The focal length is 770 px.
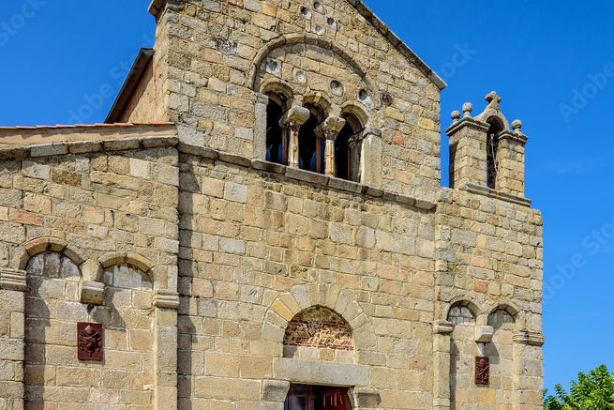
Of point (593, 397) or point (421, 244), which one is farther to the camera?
point (593, 397)

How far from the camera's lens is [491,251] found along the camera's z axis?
15.6m

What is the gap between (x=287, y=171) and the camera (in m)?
13.5

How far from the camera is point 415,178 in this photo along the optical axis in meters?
15.1

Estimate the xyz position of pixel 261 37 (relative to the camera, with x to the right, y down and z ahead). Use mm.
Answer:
(-801, -2941, 13831)

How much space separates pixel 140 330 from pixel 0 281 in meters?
2.11

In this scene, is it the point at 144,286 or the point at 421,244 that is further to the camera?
the point at 421,244

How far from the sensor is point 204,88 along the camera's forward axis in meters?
13.0

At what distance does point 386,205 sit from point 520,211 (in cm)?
347

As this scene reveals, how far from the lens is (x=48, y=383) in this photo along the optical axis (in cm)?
1077

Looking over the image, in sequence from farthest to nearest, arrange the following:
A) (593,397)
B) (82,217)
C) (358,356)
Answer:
(593,397), (358,356), (82,217)

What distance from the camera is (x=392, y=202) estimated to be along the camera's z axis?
1466cm

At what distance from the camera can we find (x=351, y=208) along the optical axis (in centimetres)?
1413

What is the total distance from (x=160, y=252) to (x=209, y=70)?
3279 millimetres

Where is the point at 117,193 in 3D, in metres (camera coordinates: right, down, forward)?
(-2.85, -0.16, 11.84)

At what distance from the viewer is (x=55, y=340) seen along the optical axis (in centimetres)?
1095

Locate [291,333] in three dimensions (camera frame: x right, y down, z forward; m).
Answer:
(-0.27, 2.22, 13.19)

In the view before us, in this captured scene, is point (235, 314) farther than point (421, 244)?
No

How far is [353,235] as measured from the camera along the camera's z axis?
46.1 feet

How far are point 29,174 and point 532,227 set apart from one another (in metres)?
10.2

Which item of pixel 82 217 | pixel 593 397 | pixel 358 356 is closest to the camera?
pixel 82 217

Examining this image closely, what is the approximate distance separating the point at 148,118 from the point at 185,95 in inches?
53.6

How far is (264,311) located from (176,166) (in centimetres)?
278
